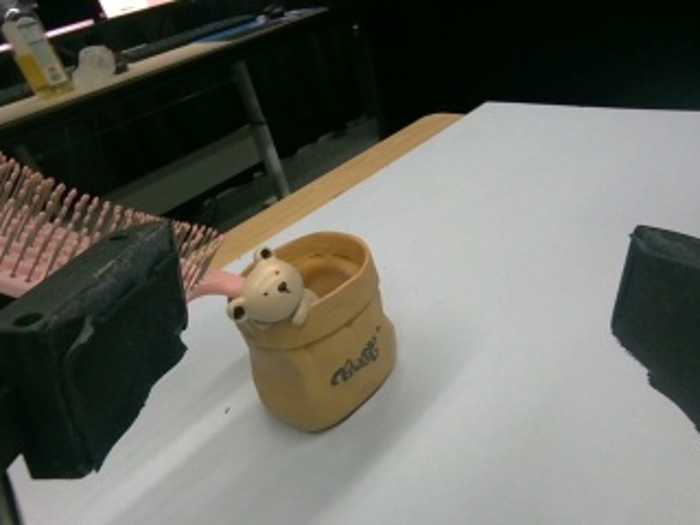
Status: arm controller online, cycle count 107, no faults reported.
What's the camera depth reading for pixel 663,486? (Unit: cm) Round it.
=> Looks like 19 centimetres.
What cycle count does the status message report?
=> The reported cycle count is 107.
Which is nearest the camera out of pixel 635,488 and pixel 176,486?
=> Pixel 635,488 is closer to the camera.
Distance of pixel 130,372 from the lens? (Unit: cm) Round it.
=> About 8 centimetres.
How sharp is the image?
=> Slightly soft and grainy.
From the camera, how far is the bottle seen at 36,49? (Unit: cm) Round it.
=> 105 centimetres from the camera.
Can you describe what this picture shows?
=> A tan pot with a little bear on its rim sits on a white tabletop between two dark gripper fingers, with a pink hairbrush to the left and a desk in the background.
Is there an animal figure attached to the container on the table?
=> Yes, a small bear.
